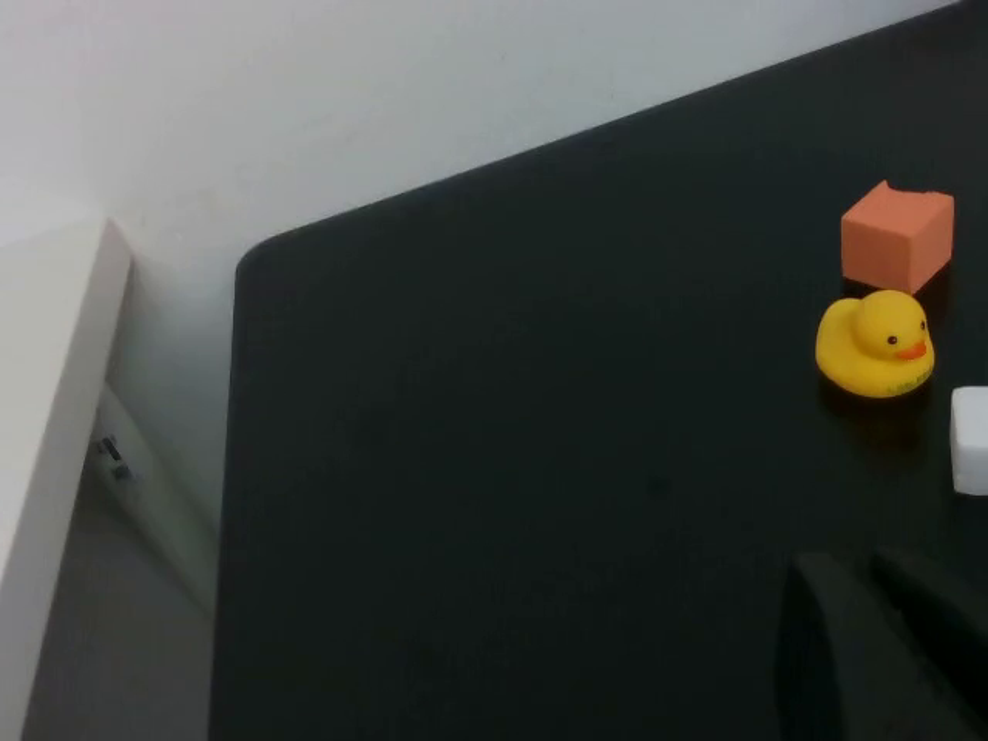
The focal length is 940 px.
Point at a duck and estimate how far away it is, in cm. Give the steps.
Position in the image: (876, 354)
Opposite edges: (862, 299), (884, 397)
Size in the image = sqrt((884 - 862)^2 + (397 - 299)^2) = 100 px
Actual size ≈ 4.6 cm
Distance from the camera = focal length * actual size / size in the image = 940 * 4.6 / 100 = 43.2 cm
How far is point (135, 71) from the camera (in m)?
0.659
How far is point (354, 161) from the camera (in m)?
0.720
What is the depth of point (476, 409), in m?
0.506
